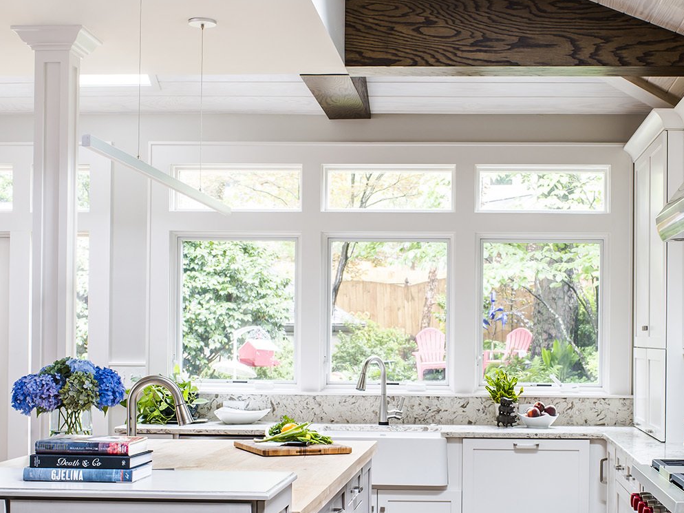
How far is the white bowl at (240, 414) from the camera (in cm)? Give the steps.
Opposite edges: (215, 411), (271, 412)
Actual span ≈ 31.5 cm
Span in pixels = √((271 - 215)² + (412 - 411)²) = 56 px
Focal length ≈ 940 px
Distance from the camera = focal length · actual span / span in pixels = 940 · 31.5 / 56 = 528.8 cm
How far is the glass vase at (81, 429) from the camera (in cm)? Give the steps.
Opposite edges: (49, 422), (92, 422)
Actual span ≈ 11.7 cm
Span in pixels = 92 - 49 = 43 px
Distance from the camera = focal length · actual span / span in pixels = 940 · 11.7 / 43 = 255.8 cm
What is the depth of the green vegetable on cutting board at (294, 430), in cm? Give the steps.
Opposite edges: (267, 430), (332, 440)
Actual span ≈ 26.8 cm
Span in pixels = √((332 - 267)² + (440 - 430)²) = 66 px
Distance from the camera = focal length · actual span / span in pixels = 940 · 26.8 / 66 = 381.7 cm
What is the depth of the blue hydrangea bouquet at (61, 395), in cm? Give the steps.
Opposite edges: (11, 394), (125, 394)
Actual span ≈ 30.2 cm
Span in pixels = 125 - 11 = 114 px
Distance from the camera = focal length · actual span / span in pixels = 940 · 30.2 / 114 = 249.0 cm
